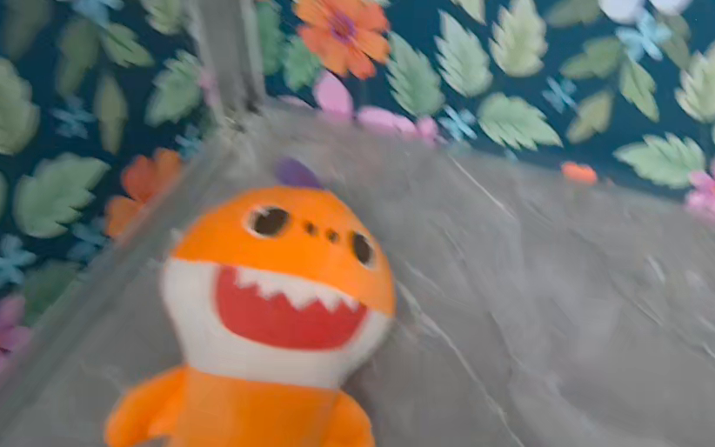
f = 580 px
Work out whether point [628, 166] or point [634, 262] is the more distant one.
Answer:
point [628, 166]
Work out whether point [654, 277] or point [214, 242] is the more distant one.
Answer:
point [654, 277]
Work out whether point [125, 355] or point [229, 135] is the more distant one.
Answer:
point [229, 135]
How far does the camera sit from point [122, 329]? Answer in mm. Digits only.
Answer:
429
Based on this photo, what's the distance between point [125, 355] and point [634, 262]? Answer in mm. Digits only.
Answer:
362
need distance point [229, 135] to point [628, 166]
Answer in mm. Digits only.
Answer:
364
